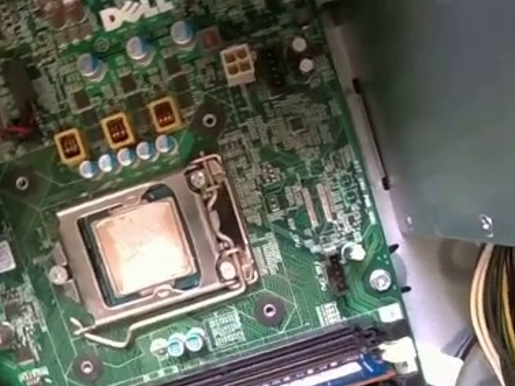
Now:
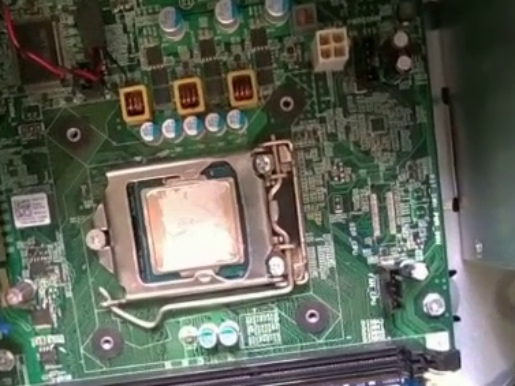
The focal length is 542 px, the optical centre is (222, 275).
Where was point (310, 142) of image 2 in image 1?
[238, 151]
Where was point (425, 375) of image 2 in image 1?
[380, 347]
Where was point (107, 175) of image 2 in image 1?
[57, 215]
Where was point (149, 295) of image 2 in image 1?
[116, 317]
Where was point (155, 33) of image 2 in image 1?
[78, 78]
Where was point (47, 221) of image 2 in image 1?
[12, 266]
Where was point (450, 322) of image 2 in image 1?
[398, 293]
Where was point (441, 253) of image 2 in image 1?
[378, 231]
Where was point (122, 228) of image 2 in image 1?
[80, 261]
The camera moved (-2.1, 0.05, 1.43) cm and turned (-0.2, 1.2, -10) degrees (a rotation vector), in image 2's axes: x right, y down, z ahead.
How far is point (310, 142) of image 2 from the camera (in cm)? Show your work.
Same point in image 1: (238, 151)
Lens distortion: small
Corrected for the turn = (238, 151) rotated by (0.2, -1.2, 10) degrees = (248, 153)
Disparity in x = 248 - 310 = -62 px
Pixels from centre = 248 - 222 = 26 px
Depth = (focal length · move right - pixels from centre · move ahead) / disparity = (542 · (-2.1) - 26 · 1.43) / (-62) = (-1138.2 - 37.18) / (-62) = -1175.38 / (-62) = 19.0 cm
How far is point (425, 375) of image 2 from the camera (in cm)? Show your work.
Same point in image 1: (380, 347)
Lens distortion: small
Corrected for the turn = (380, 347) rotated by (0.2, -1.2, 10) degrees = (353, 370)
Disparity in x = 353 - 425 = -72 px
Pixels from centre = 353 - 222 = 131 px
Depth = (focal length · move right - pixels from centre · move ahead) / disparity = (542 · (-2.1) - 131 · 1.43) / (-72) = (-1138.2 - 187.33) / (-72) = -1325.53 / (-72) = 18.4 cm
